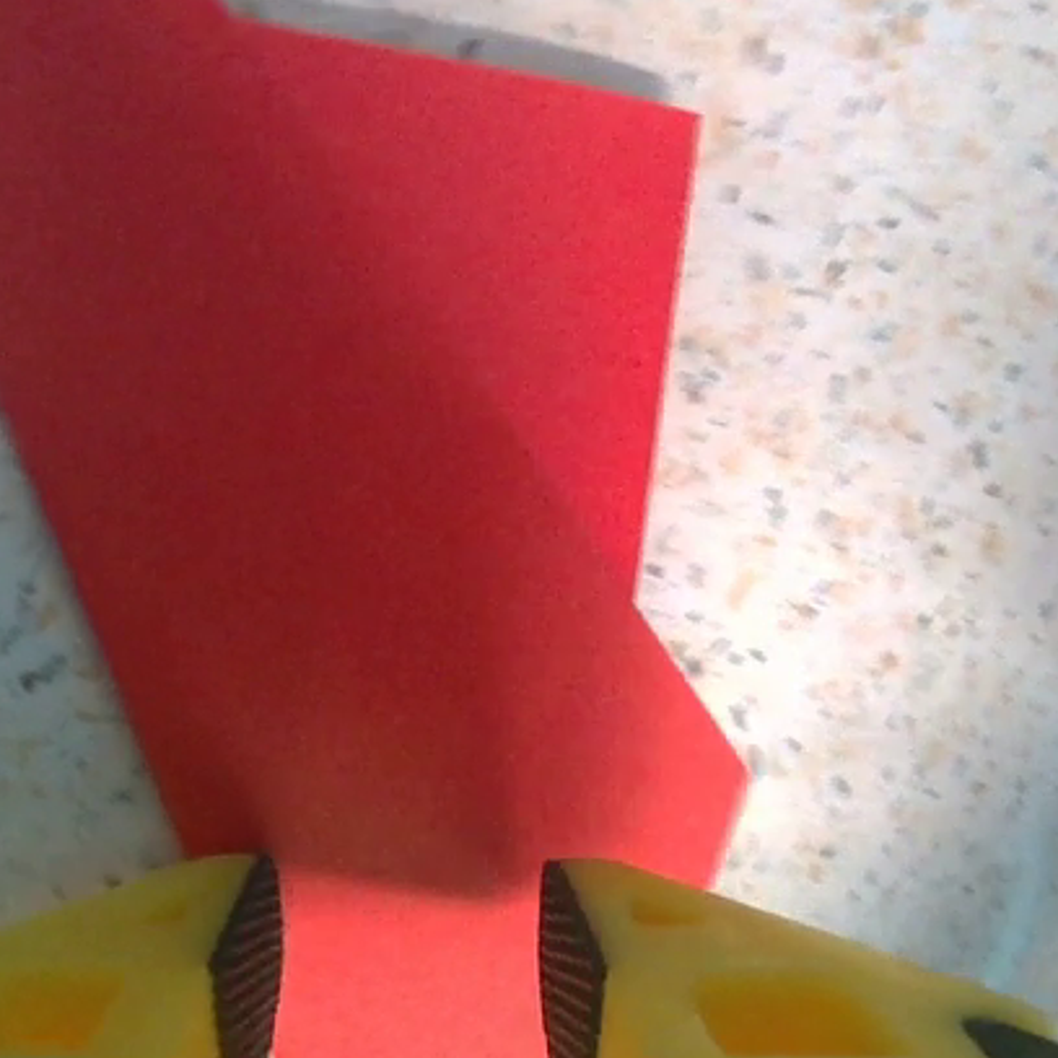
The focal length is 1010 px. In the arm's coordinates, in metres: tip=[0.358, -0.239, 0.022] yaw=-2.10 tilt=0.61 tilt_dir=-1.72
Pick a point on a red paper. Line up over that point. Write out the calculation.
Red paper: pixel (317, 304)
Going straight down, the gripper lands at: (357, 857)
Error right in the picture ≈ -0.003 m
Error up in the picture ≈ 0.055 m
Picture right, in the arm's axes = (cos(yaw), sin(yaw)) = (cos(-2.10), sin(-2.10)) = (-0.505, -0.863)
Picture up, in the arm's axes = (-sin(yaw), cos(yaw)) = (0.863, -0.505)
Move = error right × picture right + error up × picture up = -0.003 × (-0.505, -0.863) + 0.055 × (0.863, -0.505) = (0.049, -0.025) m
Target = tip + move = (0.358, -0.239) + (0.049, -0.025) = (0.407, -0.264) m
Distance to move = √(0.049² + (-0.025)²) = 0.055 m
Lined up before moving (within 0.02 m)? 0.055 ≥ 0.02, so no
